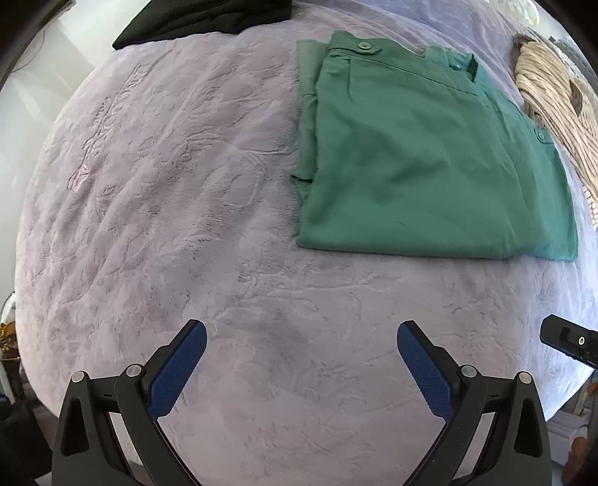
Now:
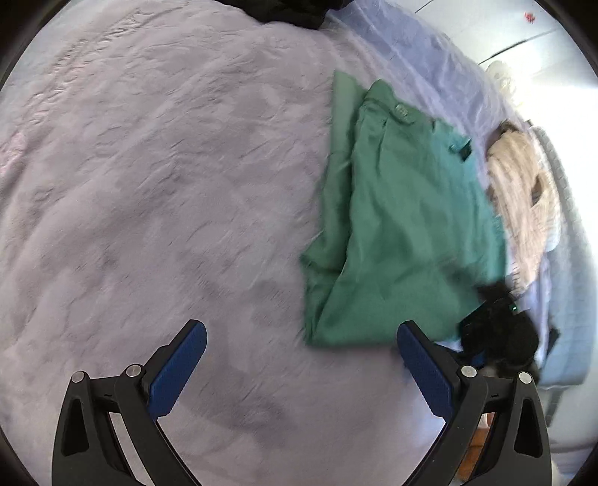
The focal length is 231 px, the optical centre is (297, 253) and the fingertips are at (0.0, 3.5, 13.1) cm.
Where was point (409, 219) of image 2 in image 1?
[394, 125]
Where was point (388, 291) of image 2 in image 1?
[382, 191]
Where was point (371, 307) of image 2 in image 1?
[362, 207]
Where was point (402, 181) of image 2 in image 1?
[381, 97]
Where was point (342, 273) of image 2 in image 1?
[315, 177]
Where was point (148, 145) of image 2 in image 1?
[169, 139]
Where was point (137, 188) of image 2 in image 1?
[166, 164]
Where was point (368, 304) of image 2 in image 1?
[359, 206]
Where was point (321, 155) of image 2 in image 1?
[295, 102]
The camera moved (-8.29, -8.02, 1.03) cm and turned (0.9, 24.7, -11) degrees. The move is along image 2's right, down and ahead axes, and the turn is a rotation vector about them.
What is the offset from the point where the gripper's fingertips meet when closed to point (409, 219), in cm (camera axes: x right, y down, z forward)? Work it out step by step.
In image 1: (394, 125)
Lens distortion: too large to triangulate
Depth ≈ 22.1 cm
Right of the camera ≈ 11.8 cm
Down from the camera ≈ -3.6 cm
From the fingertips = (right, down, depth) - fingertips = (11.8, -3.6, 22.1) - (0.0, 3.5, 13.1) = (11.8, -7.1, 9.0) cm
Between the fingers? no
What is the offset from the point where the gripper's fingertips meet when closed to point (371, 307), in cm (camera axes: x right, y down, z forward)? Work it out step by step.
In image 1: (362, 207)
Lens distortion: small
With the camera's turn undone = (362, 207) rotated by (-0.9, -24.7, 11) degrees = (268, 216)
Disparity in x = 268 - 371 = -103 px
Pixels from centre = 268 - 297 = -29 px
Depth = (focal length * move right - pixels from centre * move ahead) / disparity = (231 * (-8.29) - (-29) * 1.03) / (-103) = (-1914.99 - (-29.87)) / (-103) = -1885.12 / (-103) = 18.3 cm
Right of the camera ≈ 6.2 cm
Down from the camera ≈ 4.5 cm
From the fingertips = (right, down, depth) - fingertips = (6.2, 4.5, 18.3) - (0.0, 3.5, 13.1) = (6.2, 1.0, 5.2) cm
Between the fingers? no
